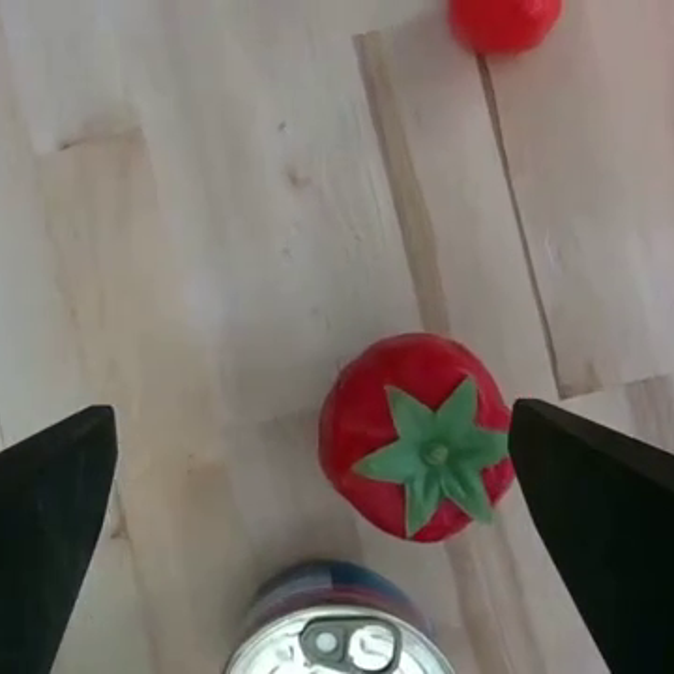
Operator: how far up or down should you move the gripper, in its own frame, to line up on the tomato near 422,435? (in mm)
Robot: Down 34 millimetres.
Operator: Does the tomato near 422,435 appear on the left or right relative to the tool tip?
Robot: Right.
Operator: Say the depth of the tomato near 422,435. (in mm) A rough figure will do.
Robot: 176 millimetres.
